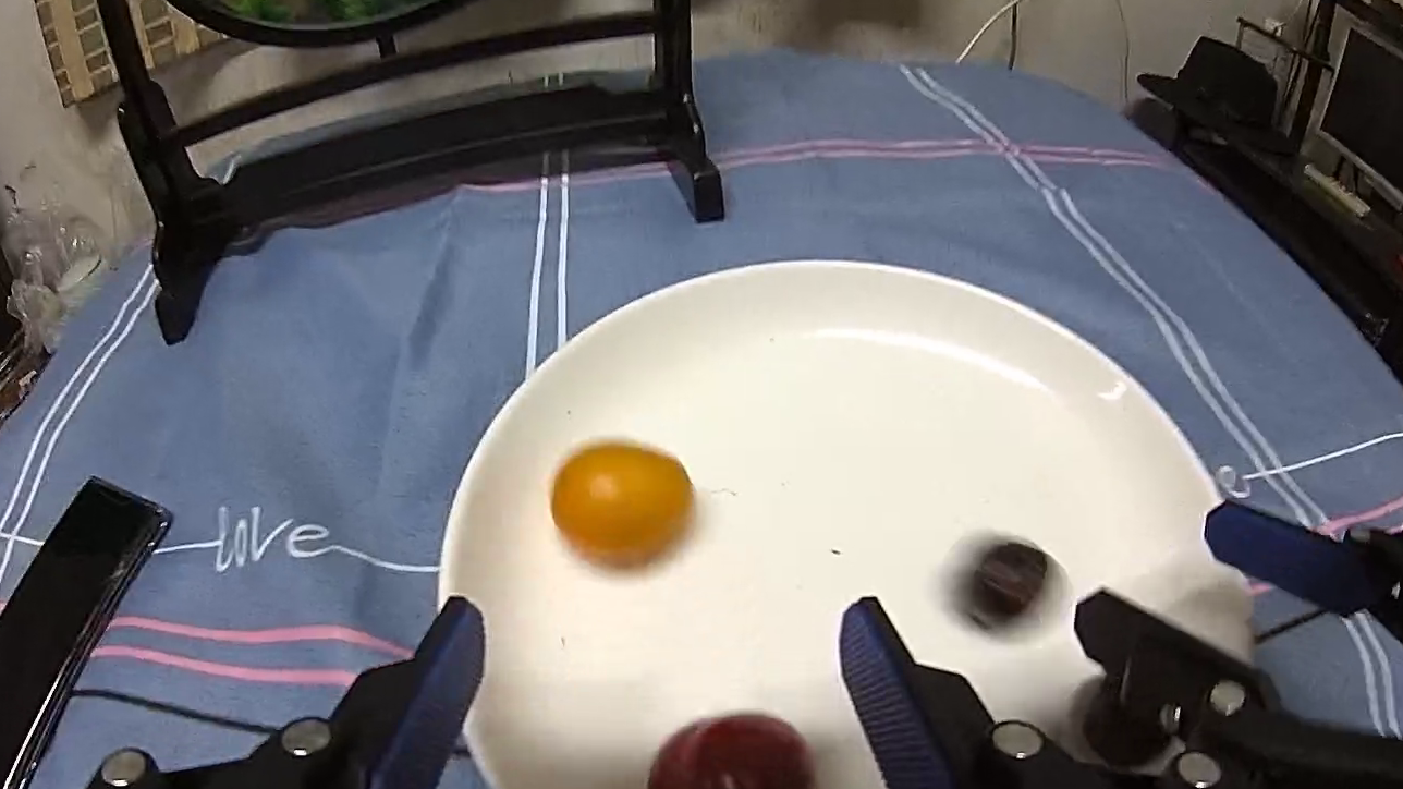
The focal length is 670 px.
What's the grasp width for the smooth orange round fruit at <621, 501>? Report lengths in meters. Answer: 0.042 m
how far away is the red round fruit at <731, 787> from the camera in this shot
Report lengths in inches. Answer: 5.0 in
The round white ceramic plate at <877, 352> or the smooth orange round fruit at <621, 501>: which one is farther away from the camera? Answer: The round white ceramic plate
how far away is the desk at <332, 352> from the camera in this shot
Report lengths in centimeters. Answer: 29.1 cm
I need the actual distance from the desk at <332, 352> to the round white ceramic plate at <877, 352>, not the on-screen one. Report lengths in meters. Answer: 0.244 m
